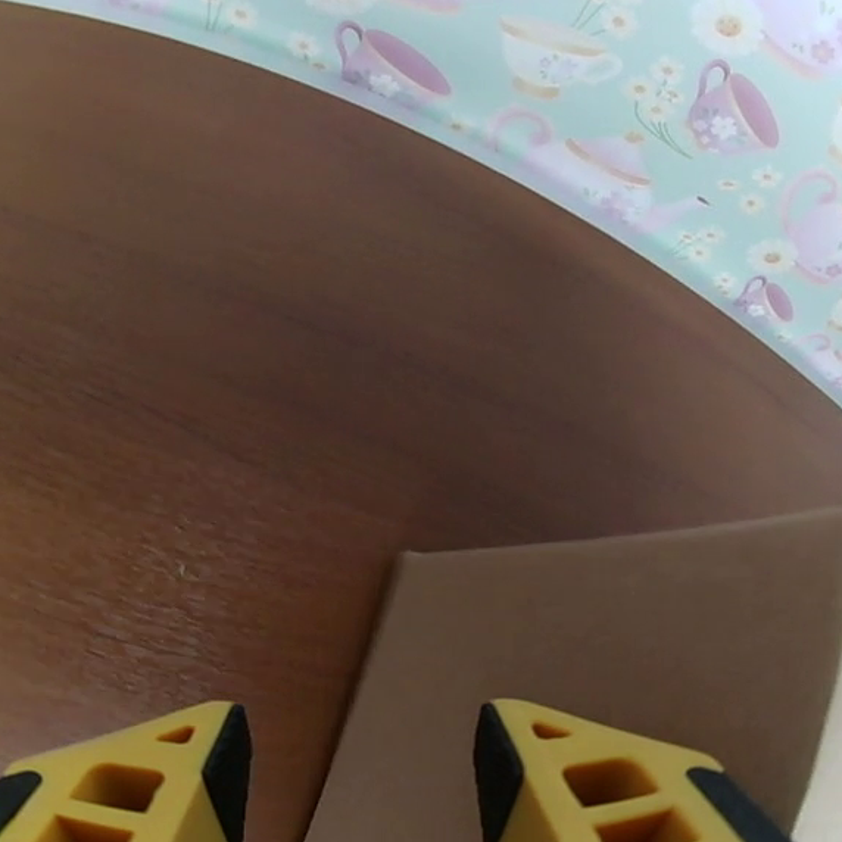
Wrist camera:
[INFO] end effector advance needed to reach the teacup wallpaper at (764,115) (centimeters): 23.2
[INFO] move to the cardboard at (773,644) in tool frame (centimeters): right by 7.2, then up by 0.7, then forward by 0.1
[INFO] the teacup wallpaper at (764,115) left or right of hand: right
